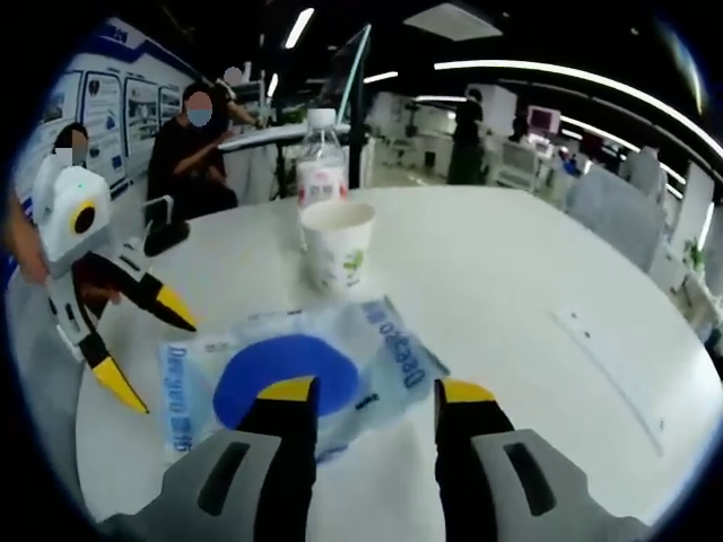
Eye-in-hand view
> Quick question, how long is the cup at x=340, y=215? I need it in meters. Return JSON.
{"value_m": 0.095}
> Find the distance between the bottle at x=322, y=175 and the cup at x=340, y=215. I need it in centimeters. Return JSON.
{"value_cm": 4.8}
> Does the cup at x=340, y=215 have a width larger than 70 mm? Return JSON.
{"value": false}
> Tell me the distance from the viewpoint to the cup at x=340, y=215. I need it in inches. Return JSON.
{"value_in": 9.5}
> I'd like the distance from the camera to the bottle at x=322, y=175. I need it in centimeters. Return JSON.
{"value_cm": 23.5}
